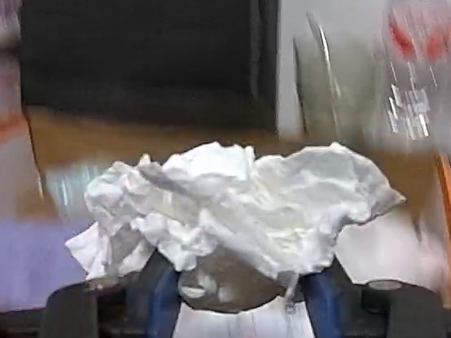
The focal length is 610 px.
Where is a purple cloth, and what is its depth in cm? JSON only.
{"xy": [17, 261], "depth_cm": 31.3}
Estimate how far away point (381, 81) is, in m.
0.591
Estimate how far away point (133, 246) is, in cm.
13.0
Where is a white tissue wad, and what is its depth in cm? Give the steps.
Location: (216, 205)
Endpoints: (233, 309), (235, 146)
Span in pixels = √((235 − 233)² + (309 − 146)²) = 163 px
Physical span ≈ 3.7 cm
Depth = focal length × physical span / span in pixels = 610 × 3.7 / 163 = 13.8 cm
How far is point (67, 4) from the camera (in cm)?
58.9
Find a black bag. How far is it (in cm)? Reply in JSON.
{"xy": [148, 15], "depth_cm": 56.7}
